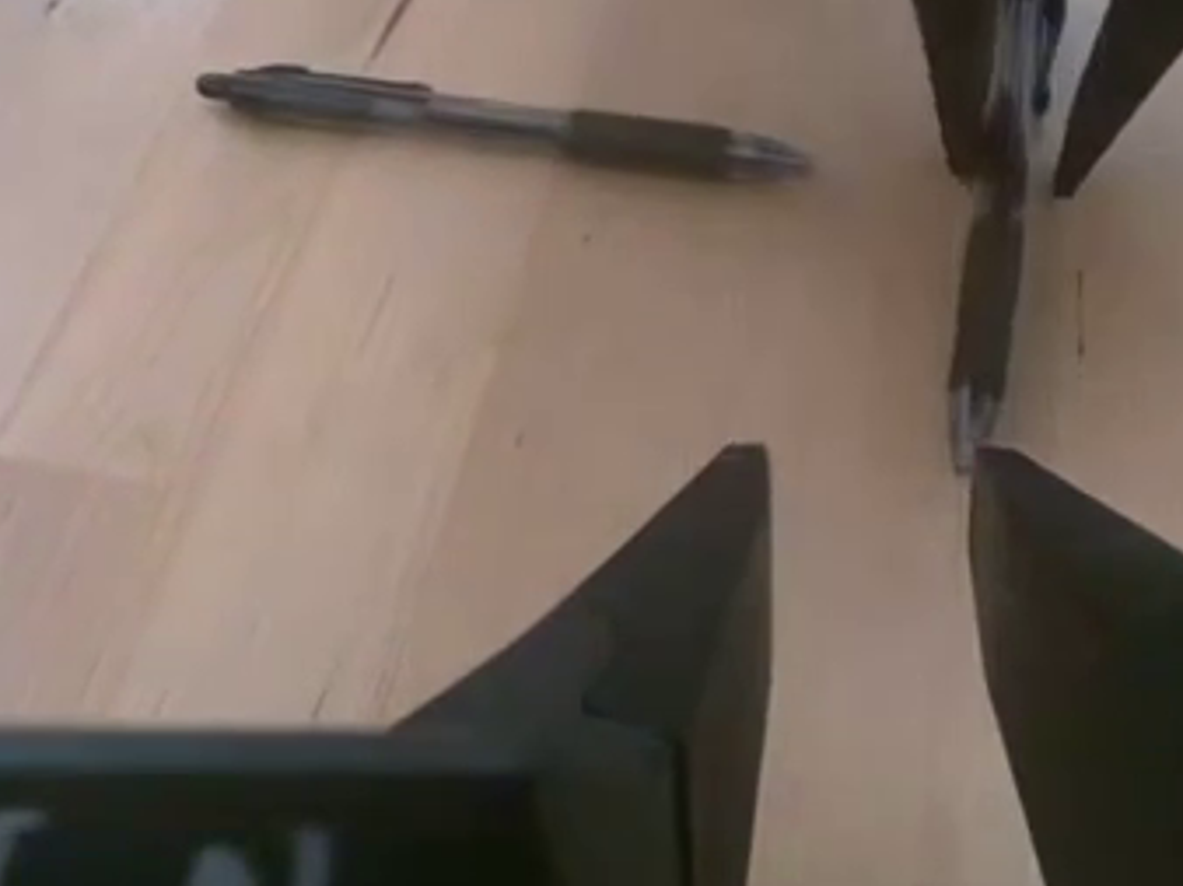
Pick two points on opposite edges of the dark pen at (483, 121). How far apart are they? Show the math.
Actual span ≈ 14.1 cm
Endpoints: (197, 82), (811, 167)
Span in the image = √((811 − 197)² + (167 − 82)²) = 620 px
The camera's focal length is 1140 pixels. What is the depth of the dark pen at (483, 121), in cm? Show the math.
Depth = focal length × actual span / span in the image = 1140 × 14.1 / 620 = 25.9 cm
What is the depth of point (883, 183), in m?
0.244
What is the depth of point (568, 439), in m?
0.218
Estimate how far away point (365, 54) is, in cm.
26.7
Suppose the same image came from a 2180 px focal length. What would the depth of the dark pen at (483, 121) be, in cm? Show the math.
Depth = focal length × actual span / span in the image = 2180 × 14.1 / 620 = 49.6 cm
